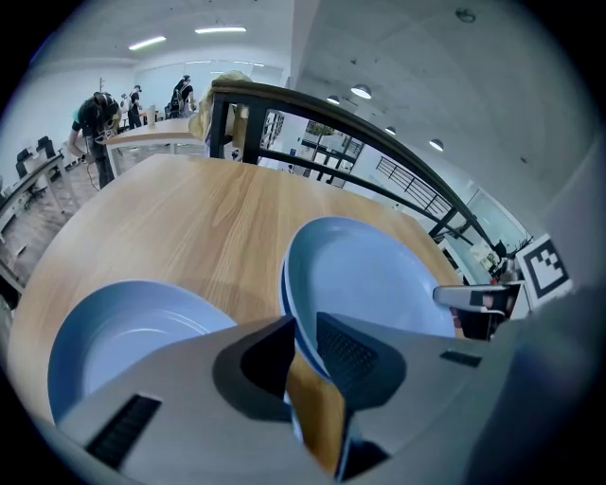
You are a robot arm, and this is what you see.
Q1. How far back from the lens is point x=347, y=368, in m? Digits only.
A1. 0.070

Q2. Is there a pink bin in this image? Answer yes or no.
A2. no

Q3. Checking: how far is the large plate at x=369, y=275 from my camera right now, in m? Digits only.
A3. 0.190

